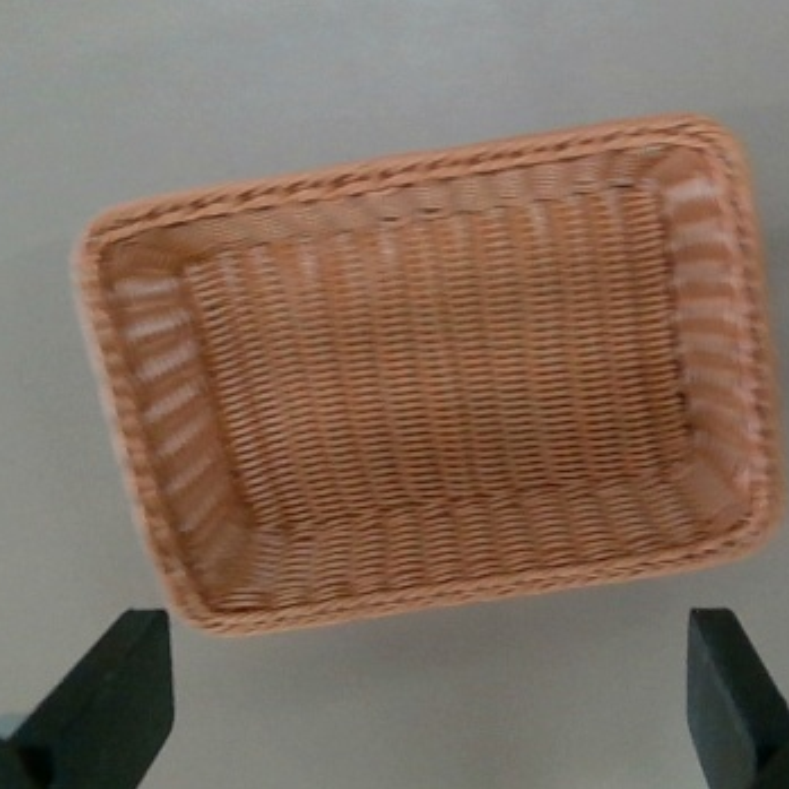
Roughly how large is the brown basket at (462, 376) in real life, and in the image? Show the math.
Real span ~ 33.7 cm
Edge pixels: (115, 428), (767, 328)
Apparent span = sqrt((767 - 115)**2 + (428 - 328)**2) = 660 px
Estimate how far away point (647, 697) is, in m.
0.556
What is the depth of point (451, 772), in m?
0.565
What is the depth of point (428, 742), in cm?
56.1
